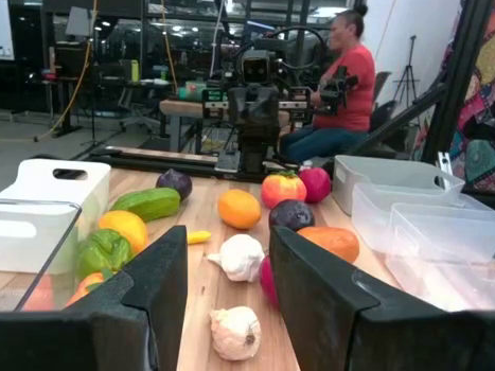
Moving the produce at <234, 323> and the red tomato at <284, 187> only sideways so that one eclipses the other as seen from the camera, which does the eclipsing, the produce or the red tomato at <284, 187>?
=> the produce
With only the camera's flash as light, would the orange fruit at <240, 210> receive more flash light than the produce?
=> no
